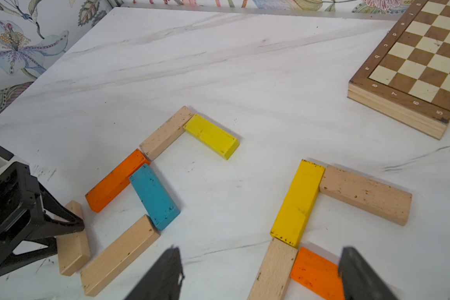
<question>Which way should I jog the tool to line it up with the yellow block at (293, 215), left or right?</question>
<answer>right</answer>
<question>left or right for the chequered board at (426, 61)</question>
<answer>right</answer>
<question>Compute the distance along the gripper's forward axis from the finger tips to the chequered board at (426, 61). I need it in inches.</question>
<answer>10.9</answer>
